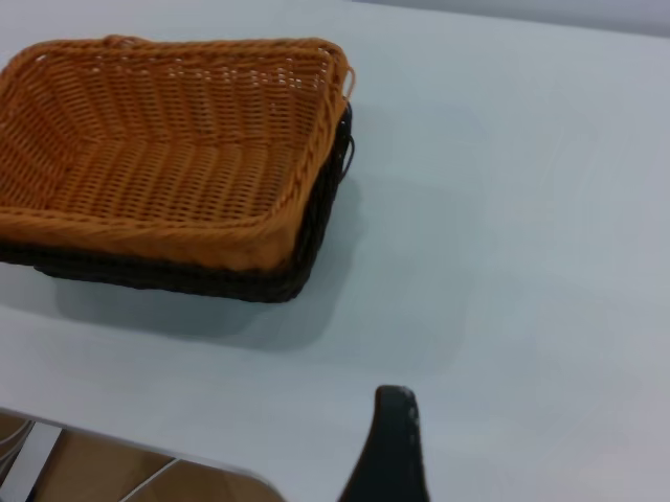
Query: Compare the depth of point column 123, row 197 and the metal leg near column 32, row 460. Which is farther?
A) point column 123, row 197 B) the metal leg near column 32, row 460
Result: B) the metal leg near column 32, row 460
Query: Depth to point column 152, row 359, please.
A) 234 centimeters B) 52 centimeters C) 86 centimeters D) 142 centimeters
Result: B) 52 centimeters
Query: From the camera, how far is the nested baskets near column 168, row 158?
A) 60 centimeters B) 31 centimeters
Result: A) 60 centimeters
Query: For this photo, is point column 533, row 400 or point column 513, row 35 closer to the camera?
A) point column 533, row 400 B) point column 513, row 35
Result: A) point column 533, row 400
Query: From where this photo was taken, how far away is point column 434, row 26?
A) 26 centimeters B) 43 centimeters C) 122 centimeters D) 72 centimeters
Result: D) 72 centimeters
